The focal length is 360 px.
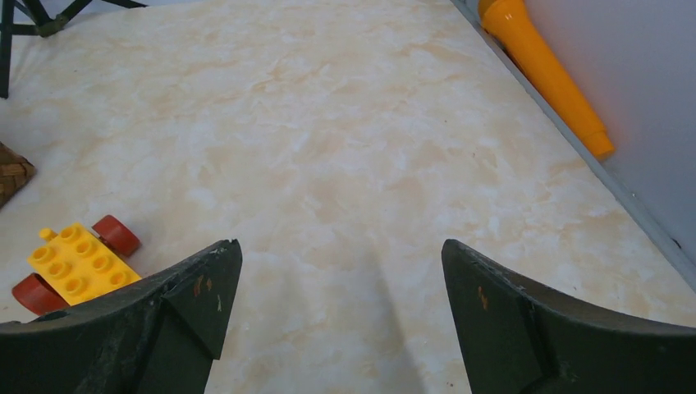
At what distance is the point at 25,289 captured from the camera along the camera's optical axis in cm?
19.3

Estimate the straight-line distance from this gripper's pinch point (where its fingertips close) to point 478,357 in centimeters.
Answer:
6.6

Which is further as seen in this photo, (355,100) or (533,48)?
(533,48)

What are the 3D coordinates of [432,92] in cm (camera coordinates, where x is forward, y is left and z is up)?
(32.8, -7.8, 9.9)

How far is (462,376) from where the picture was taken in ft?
0.636

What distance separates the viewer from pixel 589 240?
24.2cm

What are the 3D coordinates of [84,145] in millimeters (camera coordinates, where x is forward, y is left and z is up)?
(287, 216, 44)

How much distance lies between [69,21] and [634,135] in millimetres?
576

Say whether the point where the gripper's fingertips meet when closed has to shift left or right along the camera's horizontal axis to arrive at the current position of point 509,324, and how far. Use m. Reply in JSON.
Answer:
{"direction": "right", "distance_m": 0.045}

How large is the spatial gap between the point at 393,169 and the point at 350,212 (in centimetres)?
5.1

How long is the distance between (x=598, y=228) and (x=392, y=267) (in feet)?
0.494

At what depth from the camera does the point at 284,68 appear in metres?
0.345

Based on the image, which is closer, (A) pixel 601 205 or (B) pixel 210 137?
(A) pixel 601 205

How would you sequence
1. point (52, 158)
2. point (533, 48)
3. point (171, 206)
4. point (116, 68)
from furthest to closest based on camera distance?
point (533, 48)
point (116, 68)
point (52, 158)
point (171, 206)

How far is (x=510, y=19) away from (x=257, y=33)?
0.275 metres

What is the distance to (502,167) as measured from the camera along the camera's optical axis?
0.914 feet

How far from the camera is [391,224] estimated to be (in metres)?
0.249

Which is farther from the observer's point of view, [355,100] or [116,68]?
[116,68]

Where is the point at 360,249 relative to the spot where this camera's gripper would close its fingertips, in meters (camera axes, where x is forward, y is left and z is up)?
(0.088, -0.012, -0.013)

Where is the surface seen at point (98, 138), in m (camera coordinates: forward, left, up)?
(0.292, 0.208, 0.051)

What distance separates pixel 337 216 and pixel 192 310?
0.506 feet

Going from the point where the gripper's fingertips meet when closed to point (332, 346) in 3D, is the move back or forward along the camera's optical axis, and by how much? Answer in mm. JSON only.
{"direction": "forward", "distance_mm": 53}

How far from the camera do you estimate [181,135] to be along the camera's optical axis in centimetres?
29.4

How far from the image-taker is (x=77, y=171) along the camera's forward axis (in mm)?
272

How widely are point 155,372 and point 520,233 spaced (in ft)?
0.760

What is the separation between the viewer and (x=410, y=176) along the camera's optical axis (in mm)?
273

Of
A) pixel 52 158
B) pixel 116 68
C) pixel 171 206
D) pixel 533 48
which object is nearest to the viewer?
pixel 171 206
